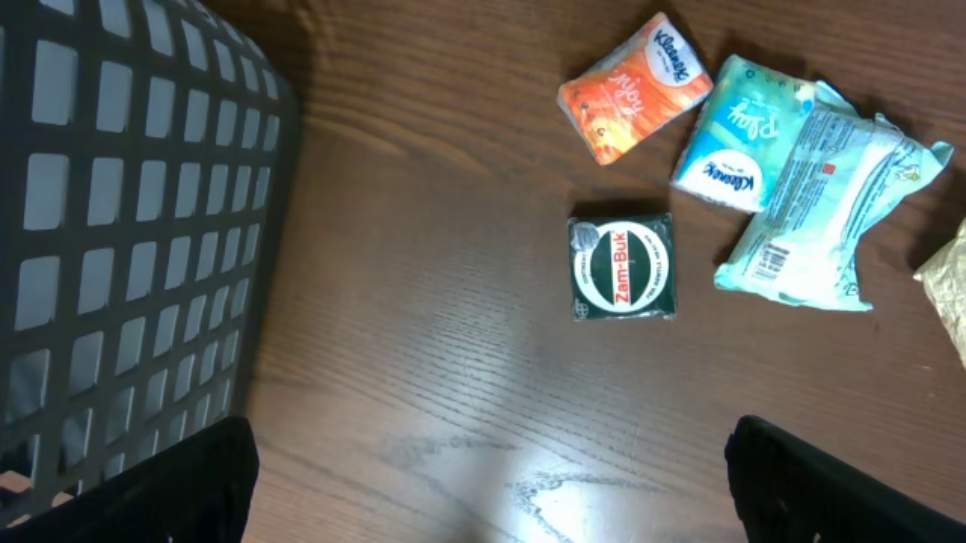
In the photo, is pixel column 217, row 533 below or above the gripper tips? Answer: below
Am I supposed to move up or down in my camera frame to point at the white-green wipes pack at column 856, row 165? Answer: up
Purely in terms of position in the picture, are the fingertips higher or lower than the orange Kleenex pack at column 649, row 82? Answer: lower
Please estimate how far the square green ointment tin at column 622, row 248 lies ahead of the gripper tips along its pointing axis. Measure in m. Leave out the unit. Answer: 0.200
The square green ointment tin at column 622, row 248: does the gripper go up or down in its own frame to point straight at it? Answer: down
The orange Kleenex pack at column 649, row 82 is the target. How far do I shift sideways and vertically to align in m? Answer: right: 0.090, then up: 0.048
